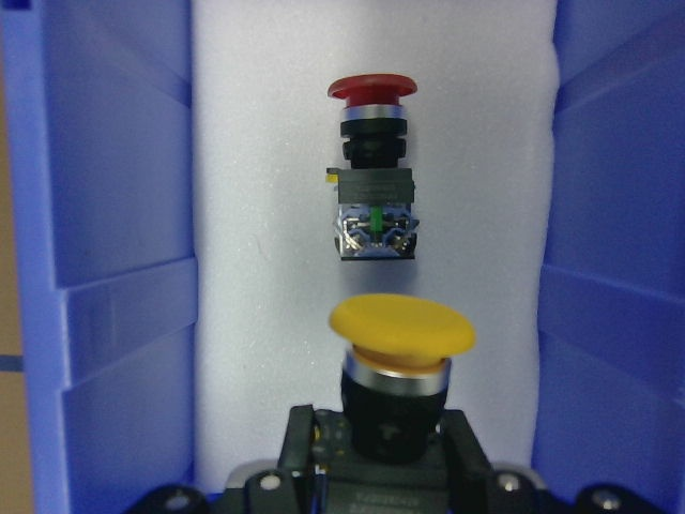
Comparing how far the yellow button at 402,328 and the spot at 196,401 are from the camera, the farther is the spot at 196,401.
The spot at 236,48 and the spot at 227,205 sit about seven centimetres from each other.
The straight-line distance between the yellow button at 402,328 and the spot at 204,248 is fourteen centimetres.
The depth of the spot at 227,205 is twenty-four centimetres.
